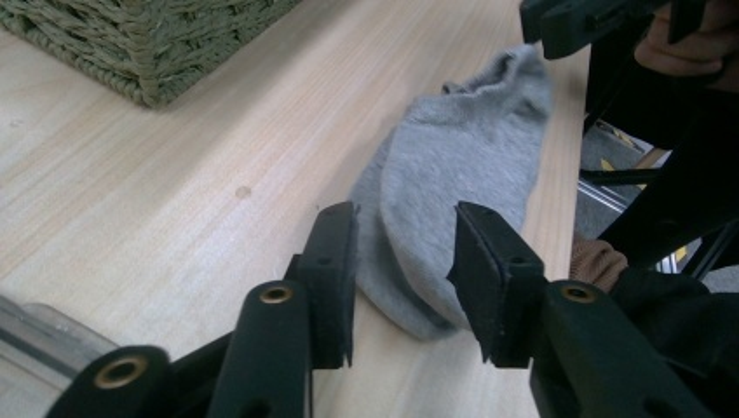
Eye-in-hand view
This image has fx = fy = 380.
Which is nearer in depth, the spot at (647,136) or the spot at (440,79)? spot at (440,79)
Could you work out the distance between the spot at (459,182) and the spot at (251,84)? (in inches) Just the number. 4.4
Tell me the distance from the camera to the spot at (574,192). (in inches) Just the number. 8.7
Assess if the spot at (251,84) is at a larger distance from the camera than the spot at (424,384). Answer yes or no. Yes.
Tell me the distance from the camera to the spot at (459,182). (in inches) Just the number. 6.9
